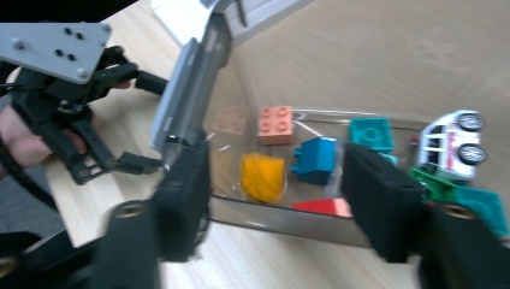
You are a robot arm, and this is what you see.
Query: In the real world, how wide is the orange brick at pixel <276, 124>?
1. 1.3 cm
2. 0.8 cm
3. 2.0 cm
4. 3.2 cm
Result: 4
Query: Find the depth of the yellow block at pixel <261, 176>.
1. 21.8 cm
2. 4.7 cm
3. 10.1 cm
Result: 1
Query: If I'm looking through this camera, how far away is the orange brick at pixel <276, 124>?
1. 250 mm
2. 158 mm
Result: 1
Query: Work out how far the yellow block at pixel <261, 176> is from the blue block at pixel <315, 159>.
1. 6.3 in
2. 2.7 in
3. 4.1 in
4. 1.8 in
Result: 4
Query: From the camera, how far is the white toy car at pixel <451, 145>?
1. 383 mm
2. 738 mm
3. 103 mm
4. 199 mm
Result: 4
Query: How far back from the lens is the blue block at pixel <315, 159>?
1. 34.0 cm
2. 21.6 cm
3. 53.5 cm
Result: 2
